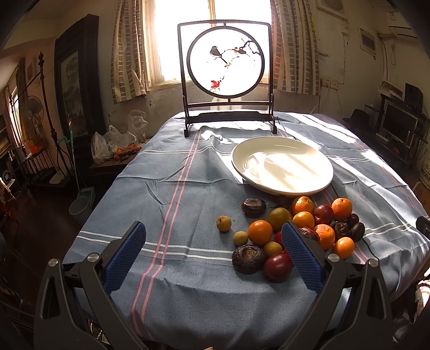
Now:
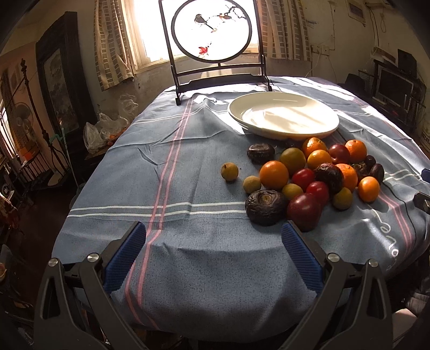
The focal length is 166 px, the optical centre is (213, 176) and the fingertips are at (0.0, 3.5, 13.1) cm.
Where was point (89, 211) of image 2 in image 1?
[99, 237]
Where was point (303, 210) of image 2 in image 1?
[277, 267]
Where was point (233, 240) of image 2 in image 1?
[218, 283]
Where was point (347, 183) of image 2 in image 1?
[322, 244]
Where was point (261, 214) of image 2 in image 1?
[243, 266]
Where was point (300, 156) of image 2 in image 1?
[287, 216]
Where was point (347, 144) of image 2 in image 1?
[334, 203]
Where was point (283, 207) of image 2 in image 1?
[261, 263]
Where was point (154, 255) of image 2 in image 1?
[156, 286]
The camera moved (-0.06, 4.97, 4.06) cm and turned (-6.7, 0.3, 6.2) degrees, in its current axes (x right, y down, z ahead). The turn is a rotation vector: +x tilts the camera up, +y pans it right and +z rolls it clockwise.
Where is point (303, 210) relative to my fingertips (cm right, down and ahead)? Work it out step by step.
Same point in image 1: (277, 267)
Lens distortion: too large to triangulate
Depth ≈ 13.7 cm
Right of the camera ≈ 8.5 cm
Down from the camera ≈ 3.2 cm
From the fingertips = (right, down, depth) - fingertips = (8.5, 3.2, 13.7) - (0.0, 3.5, 13.1) = (8.5, -0.3, 0.6) cm
Between the fingers? no
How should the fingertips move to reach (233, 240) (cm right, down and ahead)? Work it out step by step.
Same point in image 1: (218, 283)
Lens distortion: too large to triangulate
Depth ≈ 15.3 cm
Right of the camera ≈ 2.0 cm
Down from the camera ≈ 6.2 cm
From the fingertips = (right, down, depth) - fingertips = (2.0, 6.2, 15.3) - (0.0, 3.5, 13.1) = (2.0, 2.7, 2.2) cm
Between the fingers? no
